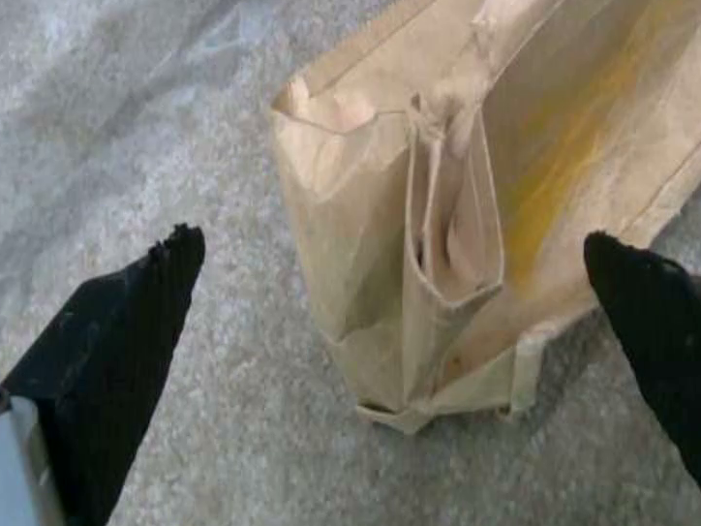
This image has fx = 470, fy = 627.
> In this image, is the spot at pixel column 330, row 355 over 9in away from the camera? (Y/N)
N.
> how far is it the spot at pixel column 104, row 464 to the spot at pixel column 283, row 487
79mm.
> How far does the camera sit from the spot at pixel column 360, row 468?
146mm.
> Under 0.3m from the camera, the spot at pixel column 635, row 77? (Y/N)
Y.
